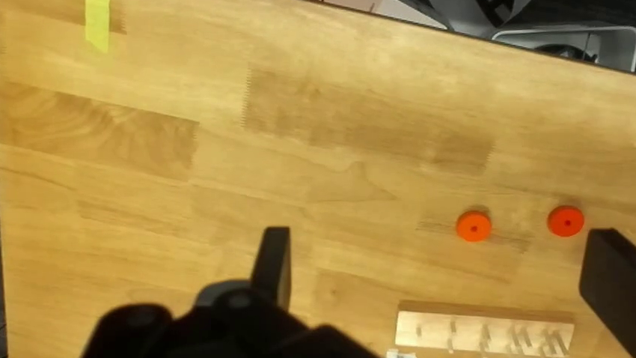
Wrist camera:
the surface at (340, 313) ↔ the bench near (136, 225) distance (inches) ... 10.9
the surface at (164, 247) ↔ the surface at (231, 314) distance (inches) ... 23.7
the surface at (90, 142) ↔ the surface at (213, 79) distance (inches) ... 6.6
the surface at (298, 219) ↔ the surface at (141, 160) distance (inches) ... 7.6
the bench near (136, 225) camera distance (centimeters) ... 67.5
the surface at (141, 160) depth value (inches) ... 25.1
